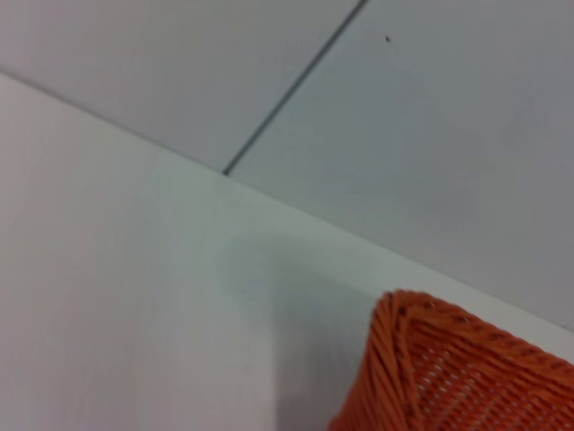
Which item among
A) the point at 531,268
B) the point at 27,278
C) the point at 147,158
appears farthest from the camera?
the point at 531,268

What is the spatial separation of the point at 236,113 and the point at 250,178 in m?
0.057

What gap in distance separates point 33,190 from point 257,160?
0.151 meters

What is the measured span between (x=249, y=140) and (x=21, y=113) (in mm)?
136

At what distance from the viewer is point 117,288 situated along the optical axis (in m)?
0.270

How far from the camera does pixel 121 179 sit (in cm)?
31.8

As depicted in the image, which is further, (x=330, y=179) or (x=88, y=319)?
(x=330, y=179)

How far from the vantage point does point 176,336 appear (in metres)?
0.273

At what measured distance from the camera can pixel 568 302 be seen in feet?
1.742

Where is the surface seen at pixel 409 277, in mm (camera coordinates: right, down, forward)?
(105, 48, 449)

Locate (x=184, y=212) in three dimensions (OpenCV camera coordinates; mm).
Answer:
(-59, -3, 333)

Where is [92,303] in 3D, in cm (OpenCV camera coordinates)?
(-8.8, 4.0, 25.7)

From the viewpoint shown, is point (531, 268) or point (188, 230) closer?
point (188, 230)

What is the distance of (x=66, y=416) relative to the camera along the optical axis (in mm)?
219

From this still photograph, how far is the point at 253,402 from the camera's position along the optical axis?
27.7cm

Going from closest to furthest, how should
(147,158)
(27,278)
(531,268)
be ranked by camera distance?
(27,278) → (147,158) → (531,268)

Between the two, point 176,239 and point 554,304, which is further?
point 554,304

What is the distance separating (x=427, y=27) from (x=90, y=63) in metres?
0.192

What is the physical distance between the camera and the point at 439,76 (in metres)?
0.336

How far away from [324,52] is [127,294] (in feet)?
0.571

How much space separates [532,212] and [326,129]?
19.0cm

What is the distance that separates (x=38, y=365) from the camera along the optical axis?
0.224 meters

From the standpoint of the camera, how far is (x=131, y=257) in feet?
0.941
